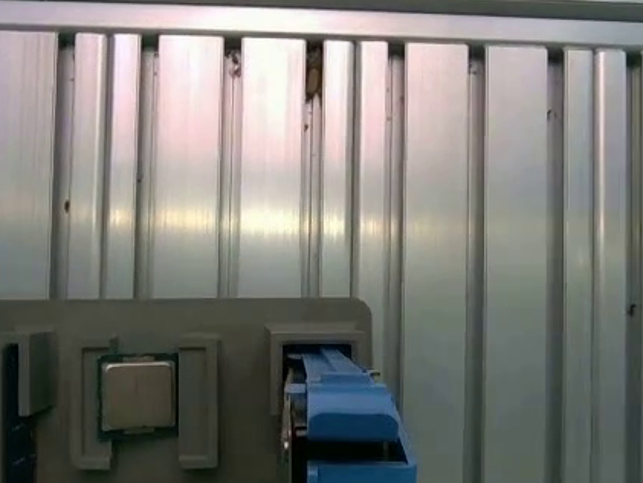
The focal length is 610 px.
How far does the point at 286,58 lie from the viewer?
0.30 m

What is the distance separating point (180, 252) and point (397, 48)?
14.7 cm

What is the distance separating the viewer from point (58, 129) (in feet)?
0.96

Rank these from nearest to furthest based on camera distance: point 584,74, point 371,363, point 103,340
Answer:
point 103,340
point 371,363
point 584,74

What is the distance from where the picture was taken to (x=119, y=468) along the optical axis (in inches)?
10.49

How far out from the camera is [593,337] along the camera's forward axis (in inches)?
11.86

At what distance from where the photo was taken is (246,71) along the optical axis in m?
0.30

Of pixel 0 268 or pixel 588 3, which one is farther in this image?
pixel 588 3

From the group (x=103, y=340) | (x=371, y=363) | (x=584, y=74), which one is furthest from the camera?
(x=584, y=74)

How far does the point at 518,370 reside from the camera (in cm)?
29.4

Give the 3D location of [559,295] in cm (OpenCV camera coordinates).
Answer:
(11.7, 2.7, 30.2)

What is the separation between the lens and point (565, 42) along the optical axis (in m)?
0.31

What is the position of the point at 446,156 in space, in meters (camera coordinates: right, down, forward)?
(0.061, -0.041, 0.303)

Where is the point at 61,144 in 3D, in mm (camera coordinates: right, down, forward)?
(-126, -47, 292)

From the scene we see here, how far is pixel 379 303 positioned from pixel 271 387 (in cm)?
7.1

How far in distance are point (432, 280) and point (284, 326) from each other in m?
0.08

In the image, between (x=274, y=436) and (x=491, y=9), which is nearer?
(x=274, y=436)

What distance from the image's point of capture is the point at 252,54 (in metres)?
0.30

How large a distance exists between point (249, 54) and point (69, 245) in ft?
0.41

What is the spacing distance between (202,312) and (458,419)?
133 mm

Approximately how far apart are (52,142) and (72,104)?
21 millimetres

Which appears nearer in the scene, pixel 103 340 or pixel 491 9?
pixel 103 340

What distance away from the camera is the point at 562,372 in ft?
0.98
